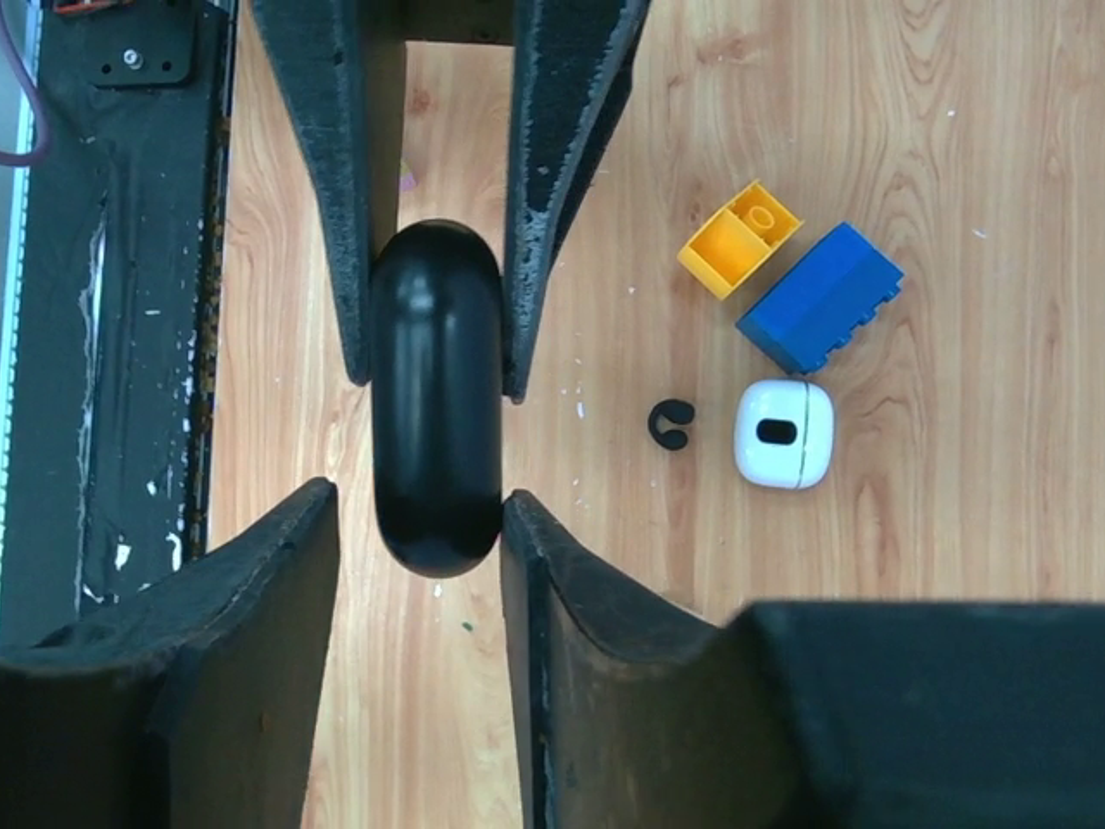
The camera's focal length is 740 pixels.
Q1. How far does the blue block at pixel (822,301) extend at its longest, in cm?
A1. It measures roughly 6.9 centimetres.

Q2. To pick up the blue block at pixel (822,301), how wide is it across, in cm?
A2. About 4.2 centimetres, judging by the image.

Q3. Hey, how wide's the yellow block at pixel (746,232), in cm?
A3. My estimate is 3.2 centimetres.

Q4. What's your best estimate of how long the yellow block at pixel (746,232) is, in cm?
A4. around 5.6 centimetres

